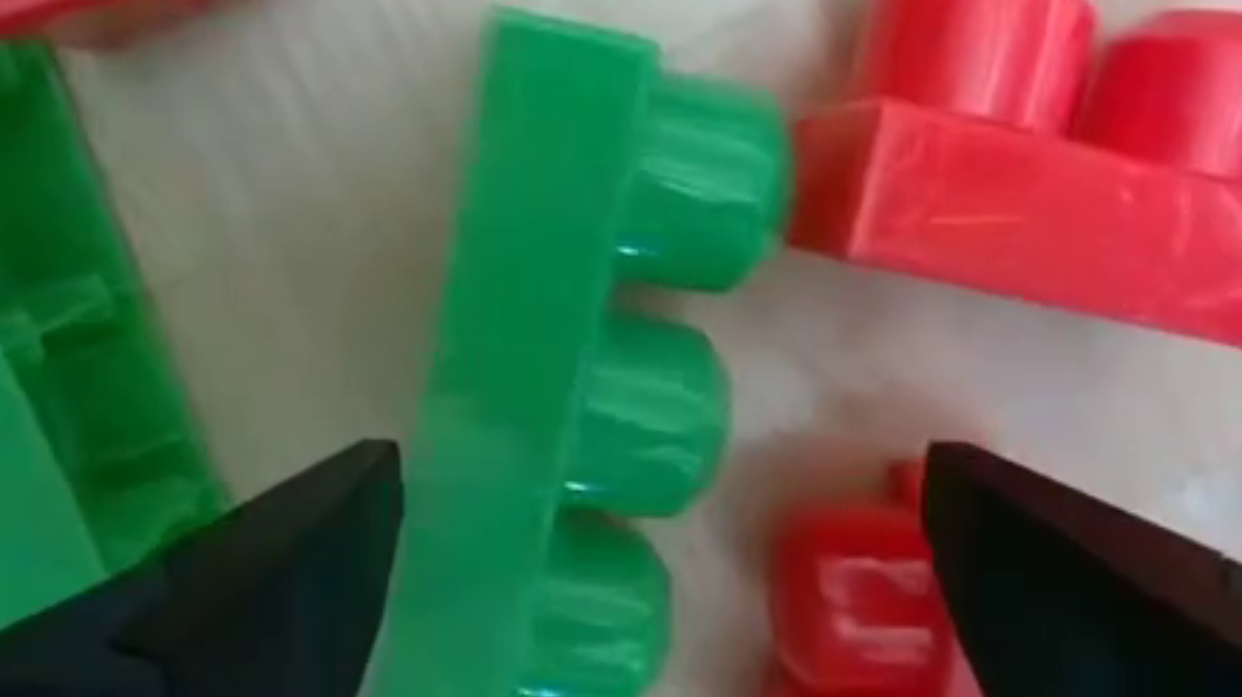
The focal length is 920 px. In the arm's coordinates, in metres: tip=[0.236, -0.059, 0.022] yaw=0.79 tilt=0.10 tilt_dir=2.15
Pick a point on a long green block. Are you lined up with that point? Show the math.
Long green block: pixel (571, 426)
Going straight down, the gripper lands at: (659, 450)
Gap right in the picture ≈ -0.011 m
Gap up in the picture ≈ 0.006 m
Picture right, in the arm's axes = (cos(yaw), sin(yaw)) = (cos(0.79), sin(0.79)) = (0.704, 0.710)
Picture up, in the arm's axes = (-sin(yaw), cos(yaw)) = (-0.710, 0.704)
Move = gap right × picture right + gap up × picture up = -0.011 × (0.704, 0.710) + 0.006 × (-0.710, 0.704) = (-0.012, -0.004) m
Goal = tip + move = (0.236, -0.059) + (-0.012, -0.004) = (0.224, -0.063) m
Distance to move = √((-0.012)² + (-0.004)²) = 0.013 m
Lined up (within 0.02 m)? 0.013 < 0.02, so yes
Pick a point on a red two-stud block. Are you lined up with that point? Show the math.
Red two-stud block: pixel (1081, 171)
Going straight down, the gripper lands at: (659, 450)
Gap right in the picture ≈ 0.050 m
Gap up in the picture ≈ 0.035 m
Picture right, in the arm's axes = (cos(yaw), sin(yaw)) = (cos(0.79), sin(0.79)) = (0.704, 0.710)
Picture up, in the arm's axes = (-sin(yaw), cos(yaw)) = (-0.710, 0.704)
Move = gap right × picture right + gap up × picture up = 0.050 × (0.704, 0.710) + 0.035 × (-0.710, 0.704) = (0.010, 0.060) m
Goal = tip + move = (0.236, -0.059) + (0.010, 0.060) = (0.246, 0.001) m
Distance to move = √(0.010² + 0.060²) = 0.061 m
Lined up (within 0.02 m)? 0.061 ≥ 0.02, so no
